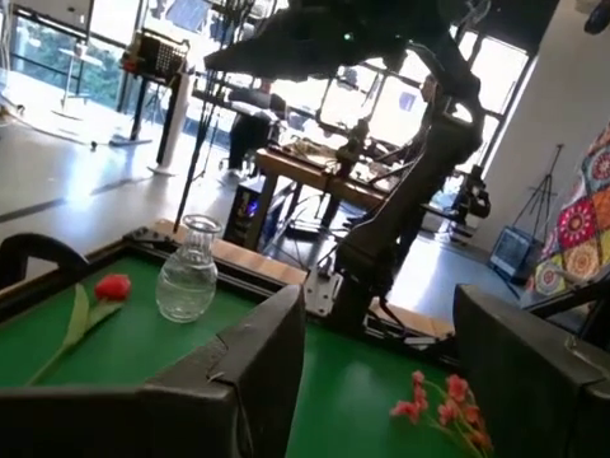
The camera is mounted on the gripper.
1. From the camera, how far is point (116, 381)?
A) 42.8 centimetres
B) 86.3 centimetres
A
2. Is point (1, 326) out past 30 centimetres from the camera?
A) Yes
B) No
A
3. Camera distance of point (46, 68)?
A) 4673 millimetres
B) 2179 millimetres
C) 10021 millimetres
A
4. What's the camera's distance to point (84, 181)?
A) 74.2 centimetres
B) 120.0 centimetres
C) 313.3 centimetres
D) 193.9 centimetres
C
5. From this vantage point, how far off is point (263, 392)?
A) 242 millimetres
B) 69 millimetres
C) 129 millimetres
B
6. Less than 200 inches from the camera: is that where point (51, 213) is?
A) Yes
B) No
A
